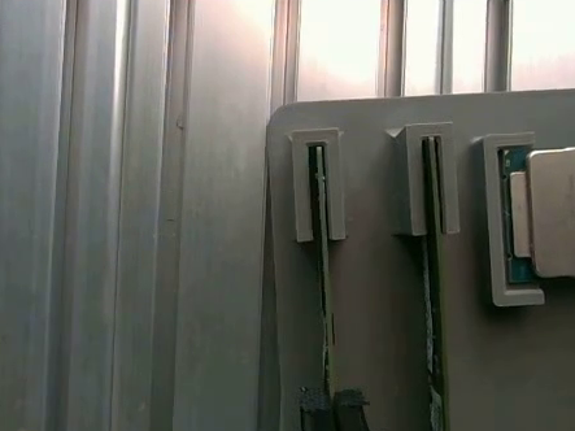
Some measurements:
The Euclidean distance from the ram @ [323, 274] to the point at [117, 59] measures 4.5 inches.
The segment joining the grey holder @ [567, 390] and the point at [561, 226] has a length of 2.4 inches.
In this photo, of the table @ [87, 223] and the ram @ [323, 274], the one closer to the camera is the ram.
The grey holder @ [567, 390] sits 7.1 inches from the camera.
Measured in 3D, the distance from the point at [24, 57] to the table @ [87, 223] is 2.7 inches.
